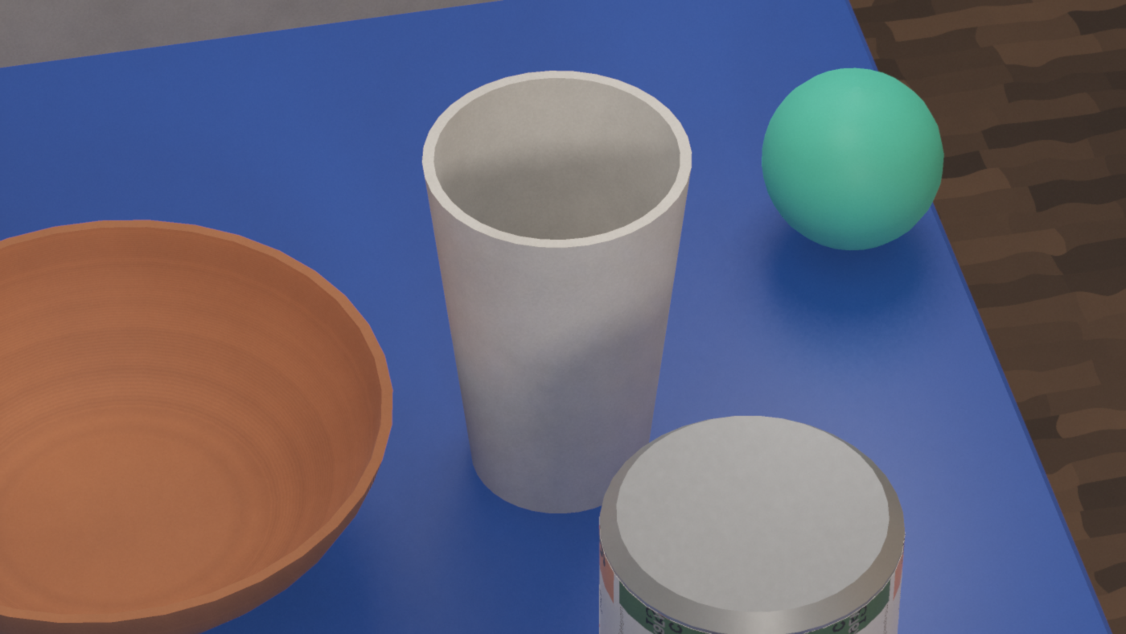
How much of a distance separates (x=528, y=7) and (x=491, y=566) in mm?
245

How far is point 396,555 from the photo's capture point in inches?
43.89

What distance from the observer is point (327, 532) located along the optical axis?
105.9 centimetres

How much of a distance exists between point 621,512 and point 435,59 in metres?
0.329

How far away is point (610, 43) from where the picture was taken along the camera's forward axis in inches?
50.28

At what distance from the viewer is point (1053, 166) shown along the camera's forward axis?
7.712 ft

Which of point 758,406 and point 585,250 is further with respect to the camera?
point 758,406

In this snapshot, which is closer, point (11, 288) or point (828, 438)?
point (828, 438)

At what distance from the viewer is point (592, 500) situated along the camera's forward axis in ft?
3.691

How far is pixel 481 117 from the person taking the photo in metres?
1.092

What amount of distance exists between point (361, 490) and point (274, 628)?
5.2 centimetres

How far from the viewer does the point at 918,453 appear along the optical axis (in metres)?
1.143

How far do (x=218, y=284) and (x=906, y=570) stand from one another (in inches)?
8.35

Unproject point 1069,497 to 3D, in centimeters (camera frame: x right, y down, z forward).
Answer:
(27.1, 9.7, 215.5)

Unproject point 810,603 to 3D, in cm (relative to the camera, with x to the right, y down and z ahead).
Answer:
(5.8, 6.8, 95.2)

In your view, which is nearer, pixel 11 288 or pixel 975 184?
pixel 11 288

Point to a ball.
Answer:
(852, 158)

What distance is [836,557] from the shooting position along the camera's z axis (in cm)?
96.3
